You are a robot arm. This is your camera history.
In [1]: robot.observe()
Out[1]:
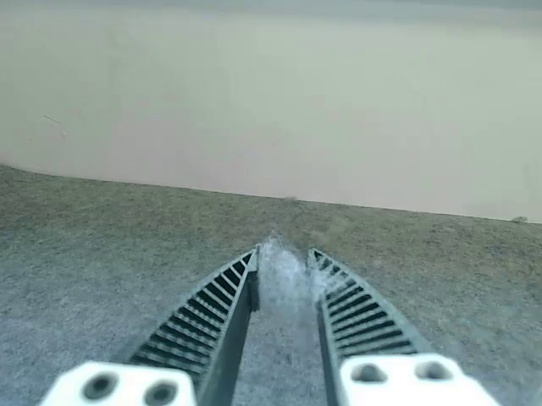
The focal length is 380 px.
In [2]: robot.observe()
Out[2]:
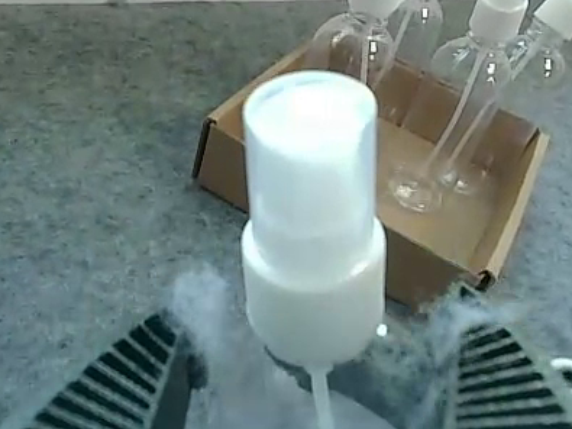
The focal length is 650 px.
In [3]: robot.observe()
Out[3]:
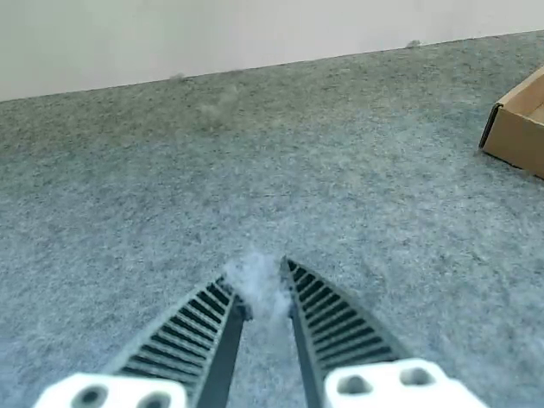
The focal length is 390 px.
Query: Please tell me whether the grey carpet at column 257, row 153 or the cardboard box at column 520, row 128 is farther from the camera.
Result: grey carpet
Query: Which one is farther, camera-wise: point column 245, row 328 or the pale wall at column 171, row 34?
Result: pale wall at column 171, row 34
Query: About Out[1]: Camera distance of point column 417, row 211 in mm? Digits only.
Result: 479
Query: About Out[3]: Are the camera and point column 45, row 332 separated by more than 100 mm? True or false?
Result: true
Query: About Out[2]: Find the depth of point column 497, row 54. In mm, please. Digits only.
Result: 322
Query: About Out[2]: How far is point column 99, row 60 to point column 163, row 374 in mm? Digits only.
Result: 336
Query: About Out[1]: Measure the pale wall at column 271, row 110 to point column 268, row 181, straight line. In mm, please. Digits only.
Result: 89
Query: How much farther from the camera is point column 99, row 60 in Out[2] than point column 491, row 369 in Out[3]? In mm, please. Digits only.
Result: 213
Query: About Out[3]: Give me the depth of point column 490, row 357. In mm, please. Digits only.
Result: 194
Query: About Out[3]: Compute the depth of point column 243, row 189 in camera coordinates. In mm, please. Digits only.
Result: 296
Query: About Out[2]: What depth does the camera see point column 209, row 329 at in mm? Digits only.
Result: 113
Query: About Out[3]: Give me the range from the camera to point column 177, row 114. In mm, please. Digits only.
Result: 381
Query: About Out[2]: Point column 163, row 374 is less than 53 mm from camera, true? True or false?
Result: false
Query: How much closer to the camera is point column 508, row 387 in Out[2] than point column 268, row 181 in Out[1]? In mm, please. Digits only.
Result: 381
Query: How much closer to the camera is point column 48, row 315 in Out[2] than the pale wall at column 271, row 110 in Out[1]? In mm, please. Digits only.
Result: 171
